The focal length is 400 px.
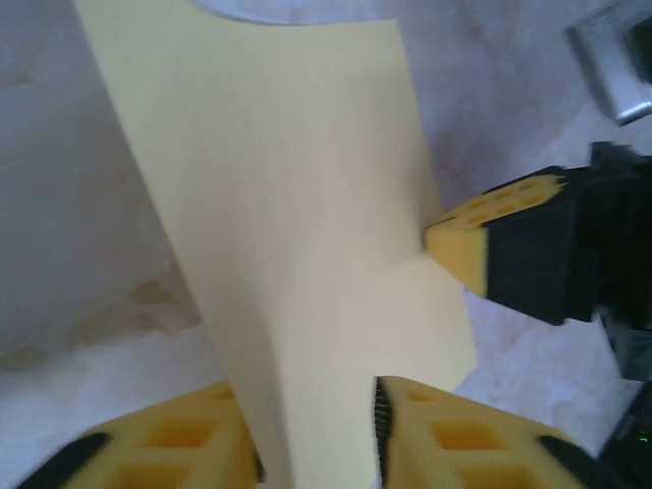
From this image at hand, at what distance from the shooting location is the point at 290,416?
15.4cm

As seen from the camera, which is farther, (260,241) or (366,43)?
(366,43)

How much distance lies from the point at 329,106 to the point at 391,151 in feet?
0.135

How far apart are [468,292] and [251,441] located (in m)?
0.189

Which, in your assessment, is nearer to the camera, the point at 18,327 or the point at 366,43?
the point at 18,327

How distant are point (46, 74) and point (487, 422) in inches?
5.41

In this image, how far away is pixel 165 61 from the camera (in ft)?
0.424

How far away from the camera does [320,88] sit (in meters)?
0.166

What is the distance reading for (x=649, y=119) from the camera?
1.434 feet

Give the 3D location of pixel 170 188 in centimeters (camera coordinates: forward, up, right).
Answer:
(12.8, 1.9, -4.8)

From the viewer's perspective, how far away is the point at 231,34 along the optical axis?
143mm

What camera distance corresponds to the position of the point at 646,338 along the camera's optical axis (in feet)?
0.462

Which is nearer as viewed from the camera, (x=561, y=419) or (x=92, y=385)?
(x=92, y=385)

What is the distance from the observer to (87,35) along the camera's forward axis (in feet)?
0.381

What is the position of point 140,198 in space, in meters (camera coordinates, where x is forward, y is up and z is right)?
(0.125, 0.016, -0.056)

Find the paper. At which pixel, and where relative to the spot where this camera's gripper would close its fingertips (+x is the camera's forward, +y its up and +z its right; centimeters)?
(294, 203), offset (6.4, 5.2, -1.0)

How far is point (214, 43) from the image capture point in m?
0.139

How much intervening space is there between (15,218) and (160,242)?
0.126ft
